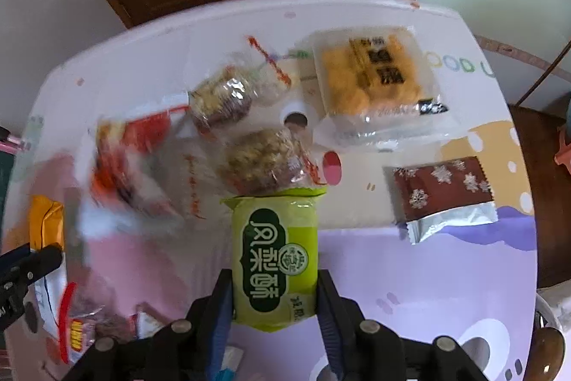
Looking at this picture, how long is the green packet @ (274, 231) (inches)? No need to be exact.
2 inches
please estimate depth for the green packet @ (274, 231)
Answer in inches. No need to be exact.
4 inches
